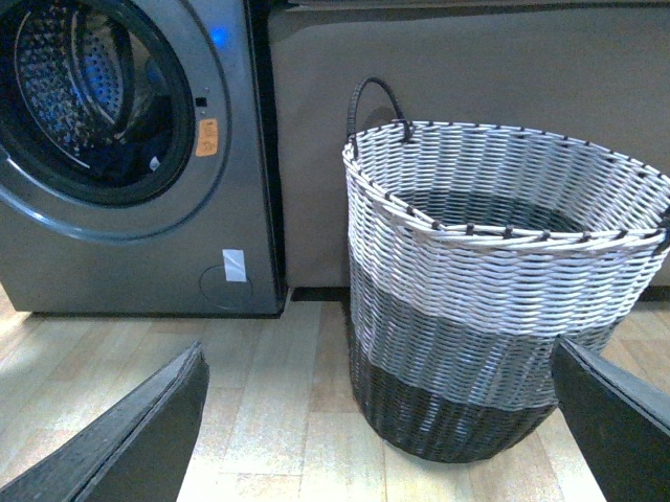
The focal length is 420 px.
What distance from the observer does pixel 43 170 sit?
810 mm

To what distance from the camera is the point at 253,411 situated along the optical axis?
0.739m

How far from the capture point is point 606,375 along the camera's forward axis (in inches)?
3.21

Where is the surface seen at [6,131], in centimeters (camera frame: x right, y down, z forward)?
(-60.0, -22.8, 75.4)

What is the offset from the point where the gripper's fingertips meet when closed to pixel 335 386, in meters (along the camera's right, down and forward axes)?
(-0.008, 0.224, 0.687)

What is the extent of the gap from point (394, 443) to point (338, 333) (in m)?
0.295

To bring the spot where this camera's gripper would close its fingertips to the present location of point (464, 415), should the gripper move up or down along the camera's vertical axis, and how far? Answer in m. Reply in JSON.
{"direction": "down", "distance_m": 0.198}

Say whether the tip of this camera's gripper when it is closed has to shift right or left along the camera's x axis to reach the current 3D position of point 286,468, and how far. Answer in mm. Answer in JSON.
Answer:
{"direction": "left", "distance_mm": 85}

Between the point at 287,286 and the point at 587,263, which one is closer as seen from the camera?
the point at 587,263

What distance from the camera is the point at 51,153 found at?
823 mm

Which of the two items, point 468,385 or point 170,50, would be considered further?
point 170,50

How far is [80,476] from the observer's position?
6.3 centimetres

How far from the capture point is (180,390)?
87 millimetres

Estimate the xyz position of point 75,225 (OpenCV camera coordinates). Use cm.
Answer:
(-52.7, -6.2, 83.9)

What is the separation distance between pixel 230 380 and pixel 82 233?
1.406ft

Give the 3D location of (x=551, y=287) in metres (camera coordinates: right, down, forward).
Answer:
(0.221, 0.032, 0.425)

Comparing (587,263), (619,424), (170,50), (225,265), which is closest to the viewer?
(619,424)

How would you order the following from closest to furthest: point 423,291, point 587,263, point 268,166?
point 587,263 < point 423,291 < point 268,166

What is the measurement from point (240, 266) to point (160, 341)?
0.244 m

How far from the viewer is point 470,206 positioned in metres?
0.754

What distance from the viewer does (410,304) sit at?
0.505 metres

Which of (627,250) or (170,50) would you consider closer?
(627,250)

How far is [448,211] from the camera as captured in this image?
766 mm

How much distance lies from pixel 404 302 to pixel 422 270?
0.061 meters

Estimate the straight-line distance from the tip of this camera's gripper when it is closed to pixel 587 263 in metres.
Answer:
0.397

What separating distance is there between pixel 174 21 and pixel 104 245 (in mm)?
462

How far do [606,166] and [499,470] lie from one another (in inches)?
19.48
